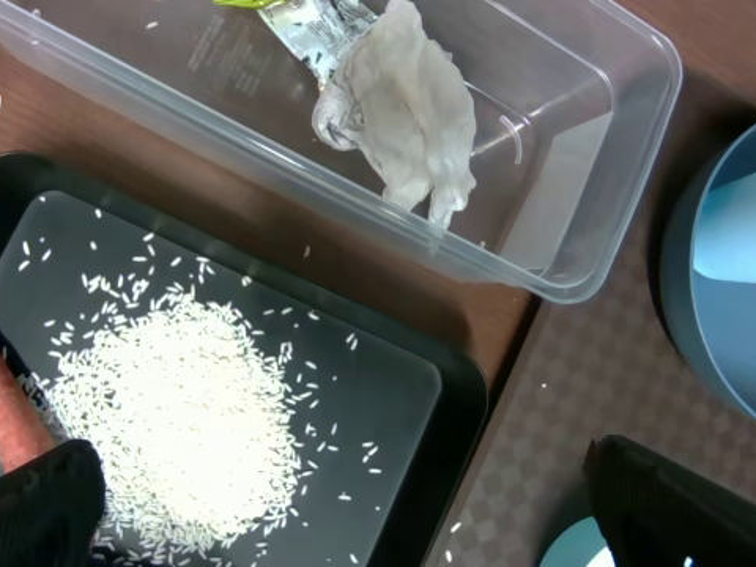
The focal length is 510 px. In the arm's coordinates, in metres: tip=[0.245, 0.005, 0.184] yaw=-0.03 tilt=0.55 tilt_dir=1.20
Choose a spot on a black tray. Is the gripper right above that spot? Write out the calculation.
Black tray: pixel (405, 399)
Spot straight below the gripper: (269, 363)
Error right in the picture ≈ 0.079 m
Error up in the picture ≈ -0.022 m
Picture right, in the arm's axes = (cos(yaw), sin(yaw)) = (cos(-0.03), sin(-0.03)) = (1.000, -0.030)
Picture up, in the arm's axes = (-sin(yaw), cos(yaw)) = (0.030, 1.000)
Move = error right × picture right + error up × picture up = 0.079 × (1.000, -0.030) + (-0.022) × (0.030, 1.000) = (0.078, -0.024) m
New position = tip + move = (0.245, 0.005) + (0.078, -0.024) = (0.323, -0.019) m
Length of the move = √(0.078² + (-0.024)²) = 0.082 m
Lined up (within 0.02 m)? 0.082 ≥ 0.02, so no
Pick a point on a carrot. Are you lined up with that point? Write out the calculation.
Carrot: pixel (16, 432)
Spot straight below the gripper: (269, 363)
Error right in the picture ≈ -0.121 m
Error up in the picture ≈ -0.031 m
Picture right, in the arm's axes = (cos(yaw), sin(yaw)) = (cos(-0.03), sin(-0.03)) = (1.000, -0.030)
Picture up, in the arm's axes = (-sin(yaw), cos(yaw)) = (0.030, 1.000)
Move = error right × picture right + error up × picture up = -0.121 × (1.000, -0.030) + (-0.031) × (0.030, 1.000) = (-0.122, -0.027) m
New position = tip + move = (0.245, 0.005) + (-0.122, -0.027) = (0.123, -0.022) m
Length of the move = √((-0.122)² + (-0.027)²) = 0.125 m
Lined up (within 0.02 m)? 0.125 ≥ 0.02, so no
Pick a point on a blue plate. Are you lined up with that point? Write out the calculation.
Blue plate: pixel (748, 361)
Spot straight below the gripper: (269, 363)
Error right in the picture ≈ 0.314 m
Error up in the picture ≈ -0.003 m
Picture right, in the arm's axes = (cos(yaw), sin(yaw)) = (cos(-0.03), sin(-0.03)) = (1.000, -0.030)
Picture up, in the arm's axes = (-sin(yaw), cos(yaw)) = (0.030, 1.000)
Move = error right × picture right + error up × picture up = 0.314 × (1.000, -0.030) + (-0.003) × (0.030, 1.000) = (0.314, -0.012) m
New position = tip + move = (0.245, 0.005) + (0.314, -0.012) = (0.559, -0.007) m
Length of the move = √(0.314² + (-0.012)²) = 0.314 m
Lined up (within 0.02 m)? 0.314 ≥ 0.02, so no
